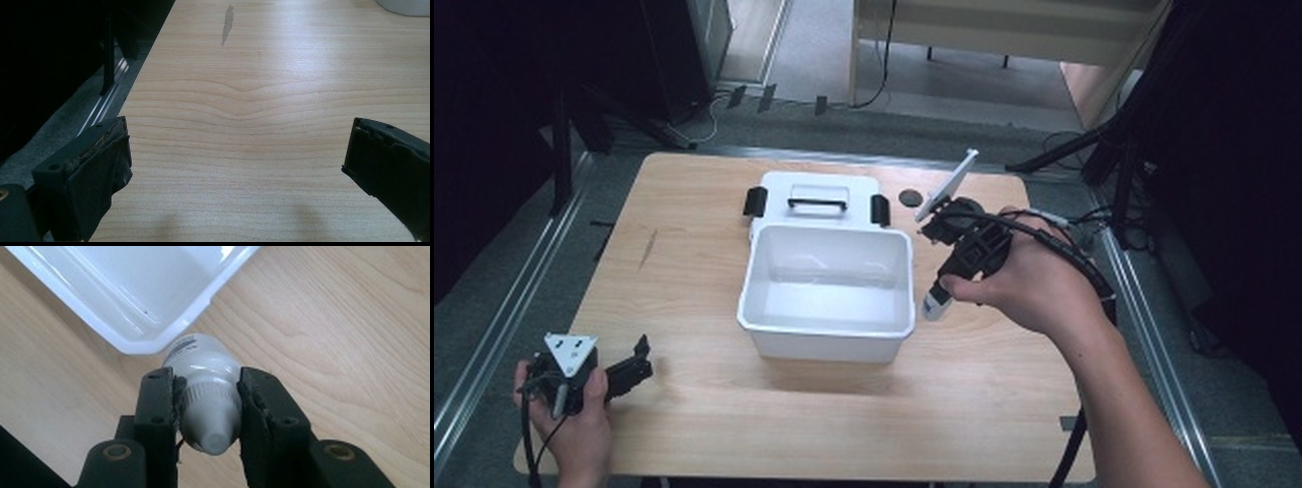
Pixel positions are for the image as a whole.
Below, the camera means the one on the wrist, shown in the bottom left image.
The distance between the lens and pixel (76, 324) is 30.6 cm.
Measured from the camera, pixel (427, 346) is 33.4 cm away.
From where the picture was taken, pixel (146, 325) is about 31.0 cm away.
In this image, the depth of pixel (199, 274) is roughly 30.8 cm.
From the lens, pixel (49, 338) is about 30.6 cm away.
From the lens, pixel (356, 267) is about 32.0 cm away.
Pixel (356, 283) lies at roughly 32.1 cm from the camera.
